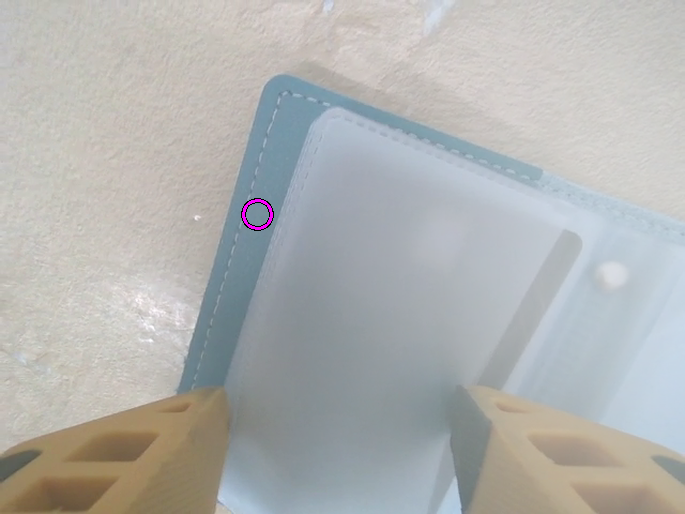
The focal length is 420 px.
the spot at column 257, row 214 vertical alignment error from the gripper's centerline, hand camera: 0.039 m up
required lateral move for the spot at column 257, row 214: left
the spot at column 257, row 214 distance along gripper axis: 0.016 m
